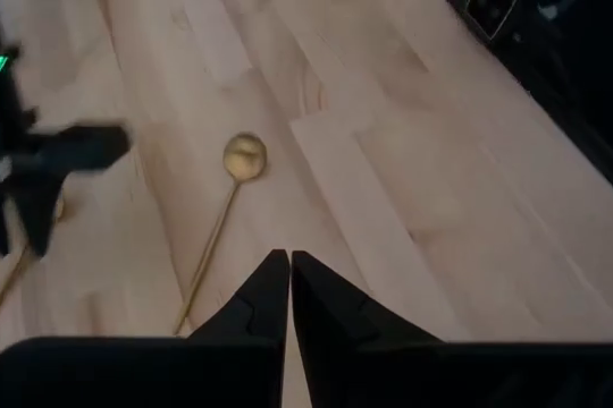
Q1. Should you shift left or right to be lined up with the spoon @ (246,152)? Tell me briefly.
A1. Relative to the gripper, the spoon @ (246,152) is on the left.

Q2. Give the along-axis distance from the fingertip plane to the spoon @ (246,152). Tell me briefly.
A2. The along-axis distance from the fingertips to the spoon @ (246,152) works out to 21.6 cm.

